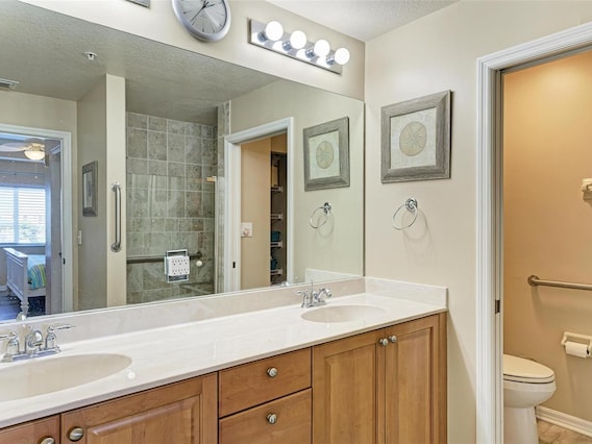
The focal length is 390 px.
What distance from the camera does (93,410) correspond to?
38.6 inches

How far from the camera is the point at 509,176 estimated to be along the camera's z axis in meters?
2.71

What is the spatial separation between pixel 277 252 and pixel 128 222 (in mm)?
781

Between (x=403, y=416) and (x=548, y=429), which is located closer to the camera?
(x=403, y=416)

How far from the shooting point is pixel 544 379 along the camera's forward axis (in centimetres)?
206

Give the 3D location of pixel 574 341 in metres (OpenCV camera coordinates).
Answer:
(1.74, 0.74, 2.37)

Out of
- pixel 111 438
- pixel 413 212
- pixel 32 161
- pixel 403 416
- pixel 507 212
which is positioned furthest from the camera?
pixel 507 212

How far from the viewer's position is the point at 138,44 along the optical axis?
61.8 inches

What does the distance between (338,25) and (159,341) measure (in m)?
1.82

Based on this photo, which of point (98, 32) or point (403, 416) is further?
point (403, 416)

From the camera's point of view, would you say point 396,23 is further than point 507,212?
No

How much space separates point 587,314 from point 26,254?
9.63ft

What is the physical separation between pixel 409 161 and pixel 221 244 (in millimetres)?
1087

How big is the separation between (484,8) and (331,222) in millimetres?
1294

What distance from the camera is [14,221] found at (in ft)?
4.48

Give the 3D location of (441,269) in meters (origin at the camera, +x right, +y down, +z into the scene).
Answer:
(0.74, 0.24, 1.94)

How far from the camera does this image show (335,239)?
2287mm

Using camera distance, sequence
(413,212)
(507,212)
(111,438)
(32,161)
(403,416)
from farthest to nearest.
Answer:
(507,212) → (413,212) → (403,416) → (32,161) → (111,438)

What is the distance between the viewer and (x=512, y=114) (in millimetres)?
2692

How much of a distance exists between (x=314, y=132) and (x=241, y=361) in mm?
1415

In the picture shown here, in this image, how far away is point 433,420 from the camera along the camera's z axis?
1857 millimetres

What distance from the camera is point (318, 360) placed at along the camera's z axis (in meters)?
1.43

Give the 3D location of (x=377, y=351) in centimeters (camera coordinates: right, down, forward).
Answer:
(35, 55, 163)
